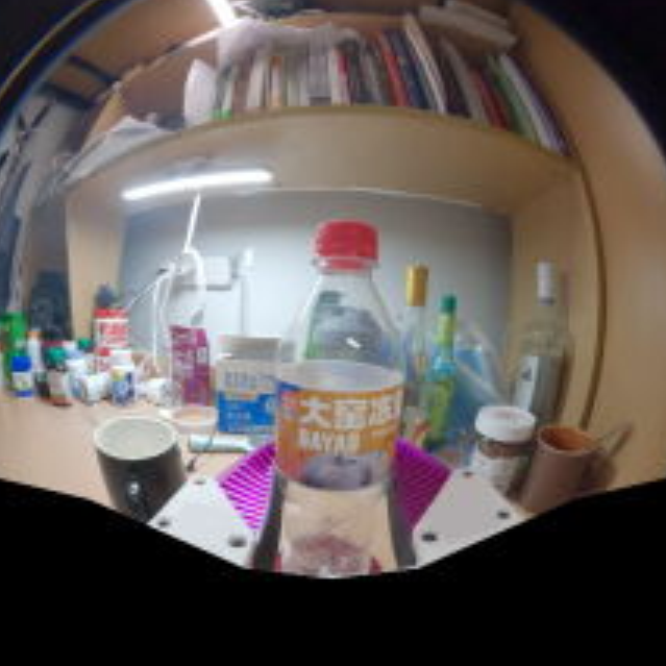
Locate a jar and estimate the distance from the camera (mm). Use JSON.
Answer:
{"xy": [504, 442], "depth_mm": 247}

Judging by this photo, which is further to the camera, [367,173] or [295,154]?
[367,173]

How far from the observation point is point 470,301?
0.611 meters

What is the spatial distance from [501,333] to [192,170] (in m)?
0.763

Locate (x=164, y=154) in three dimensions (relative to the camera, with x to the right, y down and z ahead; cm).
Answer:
(-27.5, -28.8, 30.3)

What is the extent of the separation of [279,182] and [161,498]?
53.8 centimetres

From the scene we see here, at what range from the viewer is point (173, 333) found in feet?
1.608

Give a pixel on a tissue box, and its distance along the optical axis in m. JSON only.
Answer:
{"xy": [251, 392], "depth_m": 0.418}

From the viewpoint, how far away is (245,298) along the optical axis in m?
0.659

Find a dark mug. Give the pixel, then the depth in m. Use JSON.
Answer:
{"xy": [139, 464], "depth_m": 0.152}

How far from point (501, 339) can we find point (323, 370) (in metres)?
0.677

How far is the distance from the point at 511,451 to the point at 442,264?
0.481 metres

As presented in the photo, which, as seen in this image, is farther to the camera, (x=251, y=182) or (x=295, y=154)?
(x=251, y=182)

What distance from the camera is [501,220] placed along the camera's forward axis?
58.2 centimetres

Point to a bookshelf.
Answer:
[358,76]

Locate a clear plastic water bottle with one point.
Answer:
(342, 404)

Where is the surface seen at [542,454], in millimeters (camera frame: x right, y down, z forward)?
(240, 141, 215)

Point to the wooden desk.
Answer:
(29, 451)

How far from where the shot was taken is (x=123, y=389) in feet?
1.339

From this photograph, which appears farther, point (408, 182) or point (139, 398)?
point (139, 398)

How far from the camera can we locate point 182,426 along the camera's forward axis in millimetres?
378

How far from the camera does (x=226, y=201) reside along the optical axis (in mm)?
637

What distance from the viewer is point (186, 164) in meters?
0.333
